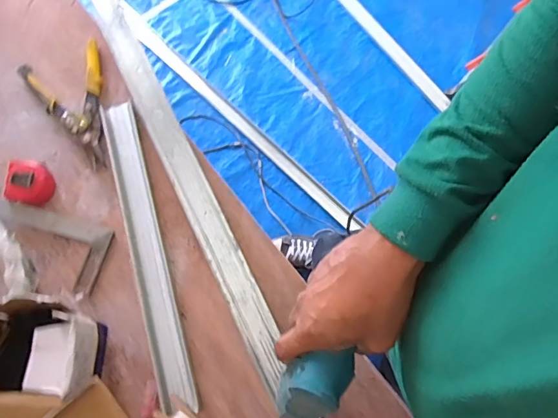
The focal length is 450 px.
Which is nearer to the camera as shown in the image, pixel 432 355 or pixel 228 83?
pixel 432 355

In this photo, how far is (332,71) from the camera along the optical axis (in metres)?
1.525

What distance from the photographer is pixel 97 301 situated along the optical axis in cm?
64.4

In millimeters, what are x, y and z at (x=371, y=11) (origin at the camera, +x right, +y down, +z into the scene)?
(329, -709, 1605)

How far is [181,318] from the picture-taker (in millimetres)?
645

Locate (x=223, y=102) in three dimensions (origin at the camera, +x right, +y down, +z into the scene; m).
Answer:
(-0.186, -0.353, 1.489)

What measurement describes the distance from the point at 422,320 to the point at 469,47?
1.446m

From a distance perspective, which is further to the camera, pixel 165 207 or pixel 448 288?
pixel 165 207

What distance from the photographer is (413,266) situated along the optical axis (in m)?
0.339

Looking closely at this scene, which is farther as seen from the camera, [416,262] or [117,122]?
[117,122]

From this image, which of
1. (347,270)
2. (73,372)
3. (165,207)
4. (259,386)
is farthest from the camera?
(165,207)

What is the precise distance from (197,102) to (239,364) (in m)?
1.051

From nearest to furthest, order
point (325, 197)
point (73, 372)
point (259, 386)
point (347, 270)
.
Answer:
point (347, 270) → point (73, 372) → point (259, 386) → point (325, 197)

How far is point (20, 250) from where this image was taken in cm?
63.7

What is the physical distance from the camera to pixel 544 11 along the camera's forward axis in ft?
0.971

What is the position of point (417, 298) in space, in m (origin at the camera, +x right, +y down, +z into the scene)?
(0.113, 0.074, 0.367)

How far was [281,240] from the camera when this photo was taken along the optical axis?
4.373 ft

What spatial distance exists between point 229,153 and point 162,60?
0.419 meters

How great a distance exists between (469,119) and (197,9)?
1488mm

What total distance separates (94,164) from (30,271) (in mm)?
182

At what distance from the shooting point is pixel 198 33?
1578 millimetres

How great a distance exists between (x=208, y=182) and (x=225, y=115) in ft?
2.751

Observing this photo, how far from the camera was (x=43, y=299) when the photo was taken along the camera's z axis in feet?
1.814
